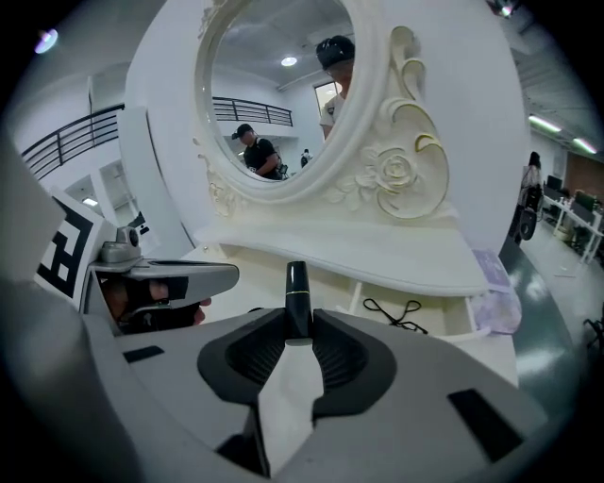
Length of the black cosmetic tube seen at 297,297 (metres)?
My estimate is 0.066 metres.

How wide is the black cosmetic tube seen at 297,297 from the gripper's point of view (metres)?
Around 0.021 metres across.

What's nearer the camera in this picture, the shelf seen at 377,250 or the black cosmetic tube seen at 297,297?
Should be the black cosmetic tube.

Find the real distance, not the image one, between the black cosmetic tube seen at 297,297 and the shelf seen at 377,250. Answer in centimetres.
Best guess: 13.4 centimetres.

